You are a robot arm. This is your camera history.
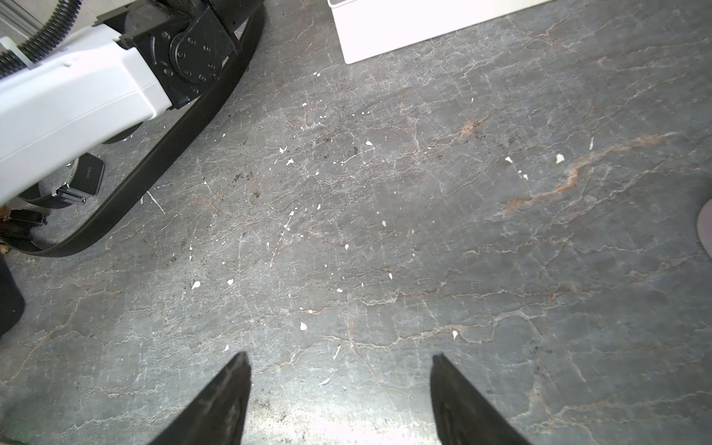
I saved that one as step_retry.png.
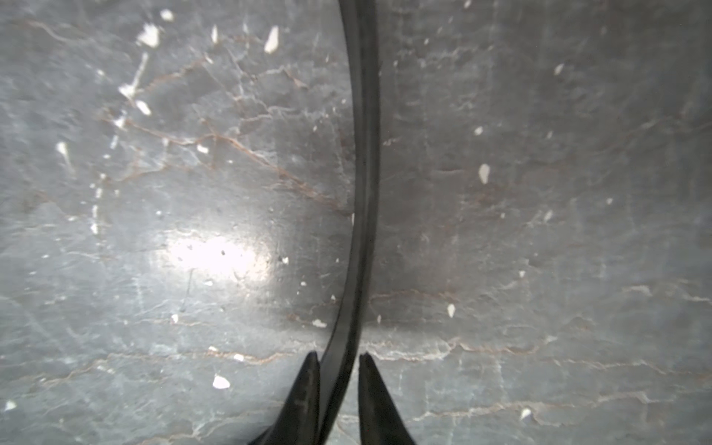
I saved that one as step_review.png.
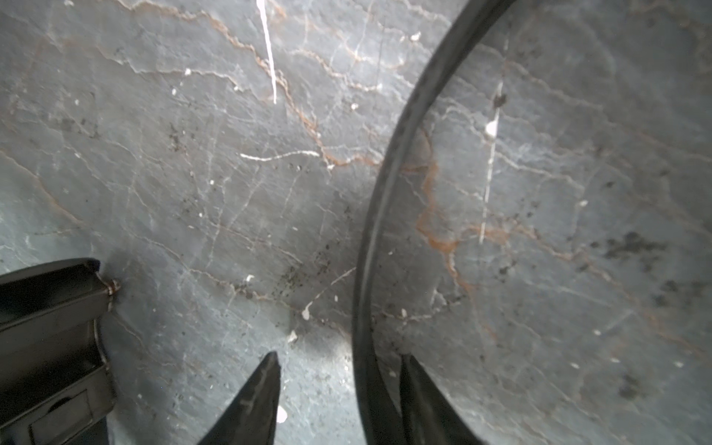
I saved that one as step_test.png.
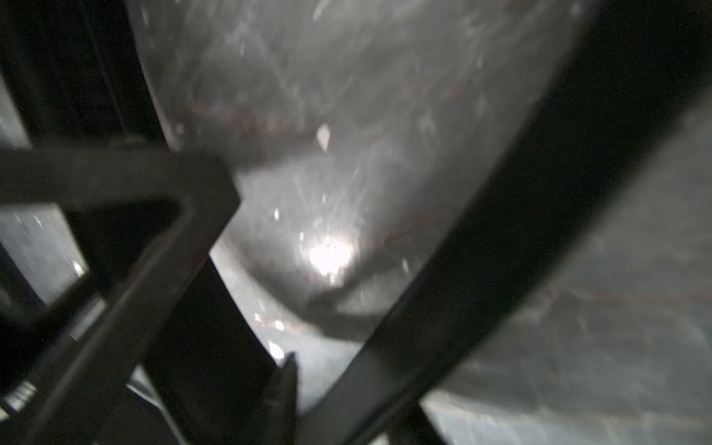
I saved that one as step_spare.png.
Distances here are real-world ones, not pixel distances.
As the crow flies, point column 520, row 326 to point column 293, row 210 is 0.078 m.
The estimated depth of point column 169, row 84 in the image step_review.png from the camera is 0.080 m.
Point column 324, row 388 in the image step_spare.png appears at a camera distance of 0.117 m.
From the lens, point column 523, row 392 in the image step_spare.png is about 0.080 m away.
